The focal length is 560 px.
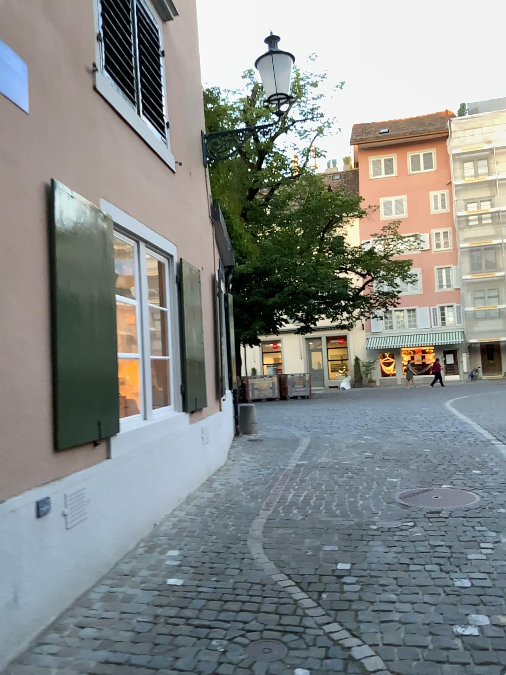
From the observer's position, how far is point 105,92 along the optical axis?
13.3ft

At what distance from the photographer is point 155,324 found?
4.87 meters

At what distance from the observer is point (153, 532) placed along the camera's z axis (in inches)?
163

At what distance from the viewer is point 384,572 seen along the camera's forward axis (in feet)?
10.8

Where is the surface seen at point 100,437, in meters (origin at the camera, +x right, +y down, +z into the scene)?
(-0.94, 0.67, 3.49)

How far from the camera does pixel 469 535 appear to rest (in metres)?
3.83

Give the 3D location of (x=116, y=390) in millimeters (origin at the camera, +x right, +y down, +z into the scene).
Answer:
(-941, 416, 3891)

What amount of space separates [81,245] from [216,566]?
213cm

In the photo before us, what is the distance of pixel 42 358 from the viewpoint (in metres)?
2.82

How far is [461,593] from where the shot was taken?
2.99 meters

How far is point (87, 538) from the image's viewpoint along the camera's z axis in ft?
10.6

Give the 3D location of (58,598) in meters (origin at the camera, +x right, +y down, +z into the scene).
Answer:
(-0.99, 1.37, 2.87)

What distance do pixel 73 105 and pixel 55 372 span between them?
1.70m

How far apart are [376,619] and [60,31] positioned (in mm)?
3715

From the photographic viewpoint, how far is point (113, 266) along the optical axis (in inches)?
154

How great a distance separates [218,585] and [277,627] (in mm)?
578

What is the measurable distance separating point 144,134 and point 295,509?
3.41m

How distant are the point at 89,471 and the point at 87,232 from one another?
1447mm
